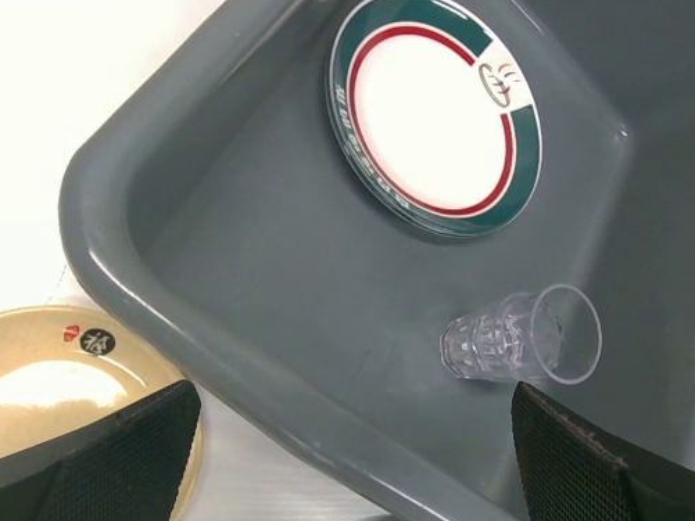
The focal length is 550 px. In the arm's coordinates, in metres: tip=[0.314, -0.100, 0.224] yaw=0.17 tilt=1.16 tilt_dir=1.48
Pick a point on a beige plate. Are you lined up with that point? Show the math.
Beige plate: at (47, 370)
Spot straight below the gripper: (270, 405)
Error right in the image ≈ -0.078 m
Error up in the image ≈ 0.025 m
Image right, in the arm's axes = (cos(yaw), sin(yaw)) = (cos(0.17), sin(0.17)) = (0.986, 0.169)
Image up, in the arm's axes = (-sin(yaw), cos(yaw)) = (-0.169, 0.986)
Move = error right × image right + error up × image up = -0.078 × (0.986, 0.169) + 0.025 × (-0.169, 0.986) = (-0.081, 0.011) m
New position = tip + move = (0.314, -0.100) + (-0.081, 0.011) = (0.233, -0.089) m
Length of the move = √((-0.081)² + 0.011²) = 0.082 m
Lined up (within 0.02 m)? 0.082 ≥ 0.02, so no
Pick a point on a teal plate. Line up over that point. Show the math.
Teal plate: at (430, 97)
Spot straight below the gripper: (270, 405)
Error right in the image ≈ 0.167 m
Error up in the image ≈ 0.265 m
Image right, in the arm's axes = (cos(yaw), sin(yaw)) = (cos(0.17), sin(0.17)) = (0.986, 0.169)
Image up, in the arm's axes = (-sin(yaw), cos(yaw)) = (-0.169, 0.986)
Move = error right × image right + error up × image up = 0.167 × (0.986, 0.169) + 0.265 × (-0.169, 0.986) = (0.120, 0.290) m
New position = tip + move = (0.314, -0.100) + (0.120, 0.290) = (0.434, 0.190) m
Length of the move = √(0.120² + 0.290²) = 0.314 m
Lined up to begin with (within 0.02 m)? 0.314 ≥ 0.02, so no
